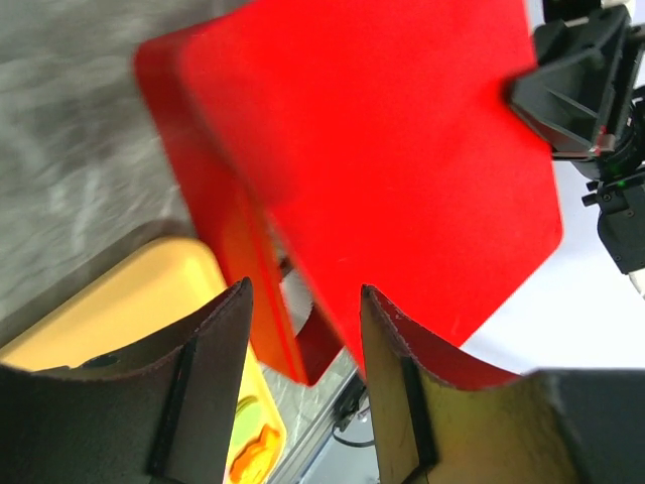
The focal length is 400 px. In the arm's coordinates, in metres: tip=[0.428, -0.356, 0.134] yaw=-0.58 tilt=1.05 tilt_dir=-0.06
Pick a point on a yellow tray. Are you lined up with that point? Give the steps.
Yellow tray: at (171, 276)
Going straight down, the gripper lands at: (128, 225)
Offset right in the image ~ 0.019 m
Offset up in the image ~ -0.039 m
Image right, in the arm's axes = (cos(yaw), sin(yaw)) = (cos(-0.58), sin(-0.58)) = (0.836, -0.548)
Image up, in the arm's axes = (-sin(yaw), cos(yaw)) = (0.548, 0.836)
Move = offset right * image right + offset up * image up = 0.019 * (0.836, -0.548) + (-0.039) * (0.548, 0.836) = (-0.005, -0.043) m
Goal = tip + move = (0.428, -0.356) + (-0.005, -0.043) = (0.423, -0.399) m
Distance to move = sqrt((-0.005)**2 + (-0.043)**2) = 0.043 m
Lined up (within 0.02 m)? 0.043 >= 0.02, so no
